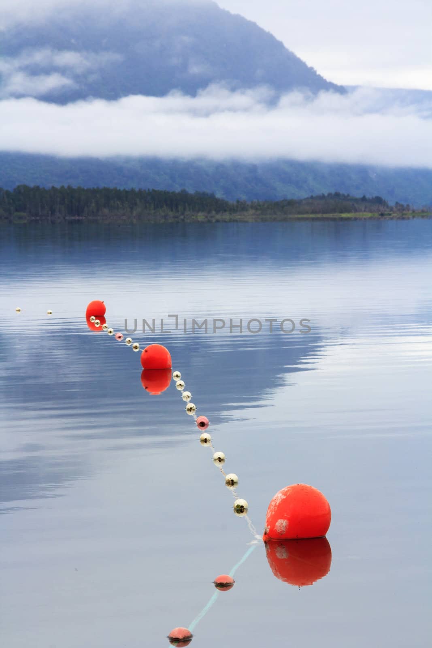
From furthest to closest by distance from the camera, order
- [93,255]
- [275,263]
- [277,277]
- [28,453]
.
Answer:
[93,255] → [275,263] → [277,277] → [28,453]

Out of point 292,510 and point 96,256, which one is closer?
point 292,510

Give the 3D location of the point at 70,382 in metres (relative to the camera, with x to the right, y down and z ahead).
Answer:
(-2.76, 1.11, 18.20)

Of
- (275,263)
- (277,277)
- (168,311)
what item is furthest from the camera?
(275,263)

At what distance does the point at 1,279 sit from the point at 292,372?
96.0 feet

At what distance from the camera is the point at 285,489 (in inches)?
371

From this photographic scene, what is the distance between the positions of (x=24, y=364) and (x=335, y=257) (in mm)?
47469

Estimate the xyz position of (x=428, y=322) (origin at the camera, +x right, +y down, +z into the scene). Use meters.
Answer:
(5.99, -0.04, 27.02)

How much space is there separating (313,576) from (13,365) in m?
13.1

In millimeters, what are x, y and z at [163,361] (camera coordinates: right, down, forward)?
(-1085, 764, 19781)

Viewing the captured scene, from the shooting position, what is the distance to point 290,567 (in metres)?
8.76

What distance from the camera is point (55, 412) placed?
15.4 m

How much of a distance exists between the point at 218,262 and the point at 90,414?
146ft

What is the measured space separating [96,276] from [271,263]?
14.3 m

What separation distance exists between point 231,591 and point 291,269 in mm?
44998

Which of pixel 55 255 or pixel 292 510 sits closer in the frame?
pixel 292 510

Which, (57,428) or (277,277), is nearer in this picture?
(57,428)

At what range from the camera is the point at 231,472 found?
1170 cm

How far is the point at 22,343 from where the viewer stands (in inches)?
951

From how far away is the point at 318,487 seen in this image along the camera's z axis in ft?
36.2

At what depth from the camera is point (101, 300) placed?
35.5 meters

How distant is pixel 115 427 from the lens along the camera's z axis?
14.2 meters

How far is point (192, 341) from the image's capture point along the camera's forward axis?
78.5ft
